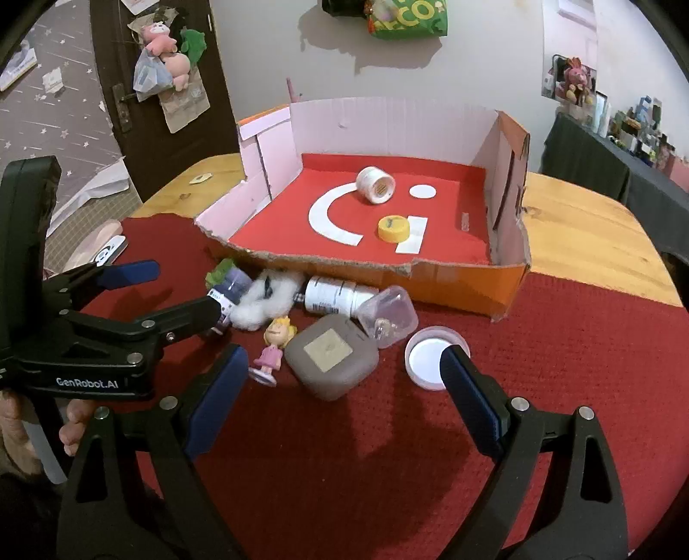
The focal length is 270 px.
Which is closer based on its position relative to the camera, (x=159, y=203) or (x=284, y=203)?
(x=284, y=203)

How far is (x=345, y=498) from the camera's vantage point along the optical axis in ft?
0.344

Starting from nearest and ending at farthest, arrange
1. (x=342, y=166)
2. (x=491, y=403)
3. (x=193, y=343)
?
(x=491, y=403), (x=193, y=343), (x=342, y=166)

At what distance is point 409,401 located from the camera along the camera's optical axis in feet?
0.464

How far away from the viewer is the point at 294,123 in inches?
12.85

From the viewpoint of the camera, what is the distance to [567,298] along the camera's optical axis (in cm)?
16.9

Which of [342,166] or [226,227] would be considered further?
[342,166]

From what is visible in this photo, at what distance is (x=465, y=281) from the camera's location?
147 mm

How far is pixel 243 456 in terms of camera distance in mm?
124

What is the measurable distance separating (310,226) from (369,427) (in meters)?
0.199

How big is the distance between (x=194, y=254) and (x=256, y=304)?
5.70 inches

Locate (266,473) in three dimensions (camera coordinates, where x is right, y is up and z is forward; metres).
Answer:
(-0.044, -0.114, 0.117)

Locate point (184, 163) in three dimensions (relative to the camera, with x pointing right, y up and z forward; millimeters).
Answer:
(-884, 625, 1196)

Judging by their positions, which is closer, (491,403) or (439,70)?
(491,403)

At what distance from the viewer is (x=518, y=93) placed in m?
0.780

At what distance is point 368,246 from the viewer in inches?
9.27

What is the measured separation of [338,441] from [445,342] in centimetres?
9.2

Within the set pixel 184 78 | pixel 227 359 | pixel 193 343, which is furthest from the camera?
pixel 184 78

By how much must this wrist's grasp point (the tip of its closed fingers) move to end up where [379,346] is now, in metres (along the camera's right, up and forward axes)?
(0.022, -0.009, 0.034)

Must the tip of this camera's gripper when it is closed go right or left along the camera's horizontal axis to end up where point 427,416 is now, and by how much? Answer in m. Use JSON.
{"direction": "right", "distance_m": 0.048}

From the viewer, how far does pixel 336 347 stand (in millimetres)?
154

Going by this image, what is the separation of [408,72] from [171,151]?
1.258 meters

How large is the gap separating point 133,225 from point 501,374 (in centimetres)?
56.0

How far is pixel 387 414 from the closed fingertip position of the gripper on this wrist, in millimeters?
52

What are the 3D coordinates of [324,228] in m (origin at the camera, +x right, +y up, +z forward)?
(-0.018, 0.046, 0.263)

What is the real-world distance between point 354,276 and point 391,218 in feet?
0.319

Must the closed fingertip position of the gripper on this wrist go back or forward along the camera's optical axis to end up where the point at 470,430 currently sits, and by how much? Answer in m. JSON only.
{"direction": "back", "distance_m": 0.056}
